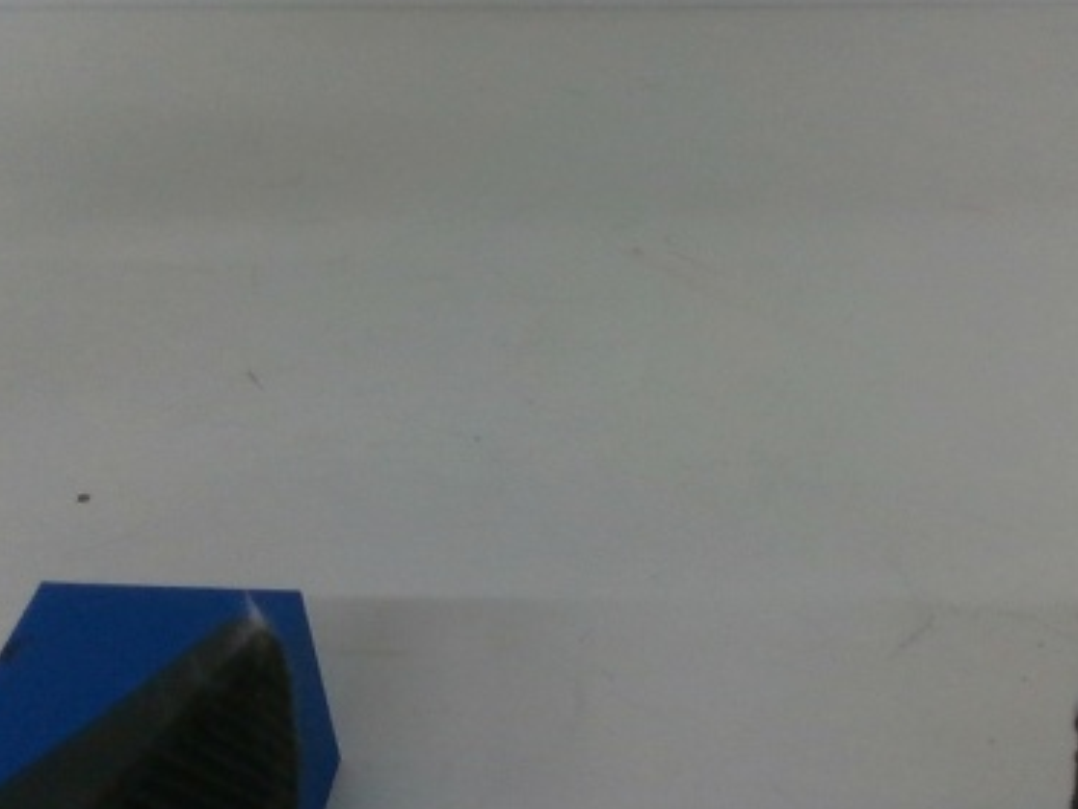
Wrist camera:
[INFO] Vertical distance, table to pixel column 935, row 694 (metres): 0.00
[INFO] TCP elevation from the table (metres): 0.14
